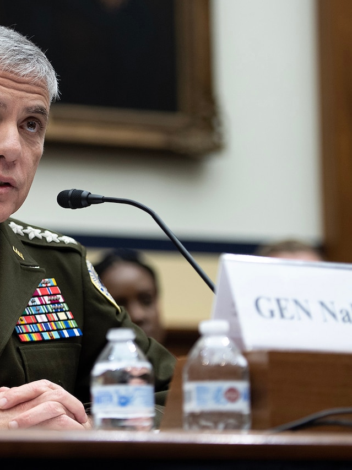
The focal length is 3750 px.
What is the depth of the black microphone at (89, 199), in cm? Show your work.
Edge pixels: (57, 196), (215, 285)
Physical size parallel to the image plane ≈ 22.6 cm
Size in the image = √((215 - 57)² + (285 - 196)²) = 181 px
Distance from the camera = focal length × physical size / size in the image = 3750 × 22.6 / 181 = 468.2 cm
